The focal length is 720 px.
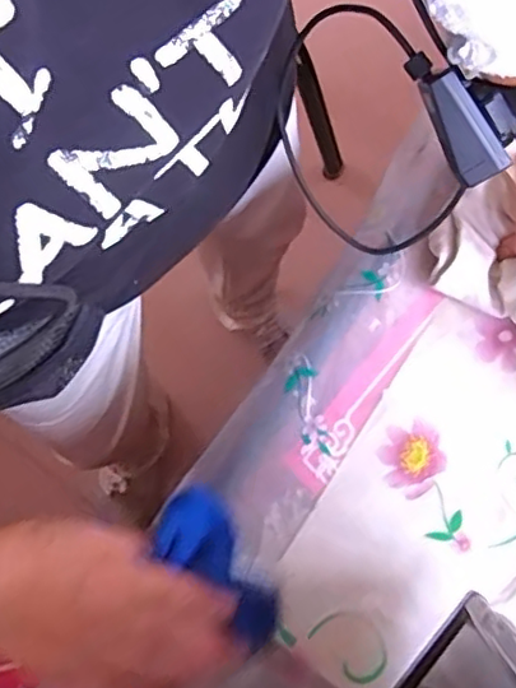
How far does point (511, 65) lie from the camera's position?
349 millimetres

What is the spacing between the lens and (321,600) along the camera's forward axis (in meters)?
0.504

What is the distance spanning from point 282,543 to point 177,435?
75.5 cm

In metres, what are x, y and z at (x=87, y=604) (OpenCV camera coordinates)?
(-0.099, 0.150, 0.483)

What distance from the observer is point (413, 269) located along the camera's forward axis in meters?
0.531

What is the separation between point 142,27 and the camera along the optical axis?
0.239 meters

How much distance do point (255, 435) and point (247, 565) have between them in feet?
0.278

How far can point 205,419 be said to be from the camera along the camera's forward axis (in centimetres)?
126.0

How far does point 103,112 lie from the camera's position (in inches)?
9.94

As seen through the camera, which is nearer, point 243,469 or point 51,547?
point 51,547

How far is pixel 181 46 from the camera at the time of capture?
251mm

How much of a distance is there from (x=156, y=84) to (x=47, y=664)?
1.194ft

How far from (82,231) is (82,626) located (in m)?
0.288

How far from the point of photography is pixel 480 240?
502 mm

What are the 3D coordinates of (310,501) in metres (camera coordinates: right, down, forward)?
(0.038, 0.101, 0.518)

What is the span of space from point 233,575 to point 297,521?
0.053 metres

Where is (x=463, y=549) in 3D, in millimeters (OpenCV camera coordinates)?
(136, 129, 492)

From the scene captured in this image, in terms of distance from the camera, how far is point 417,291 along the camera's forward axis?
529 mm

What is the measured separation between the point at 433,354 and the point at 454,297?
44 millimetres
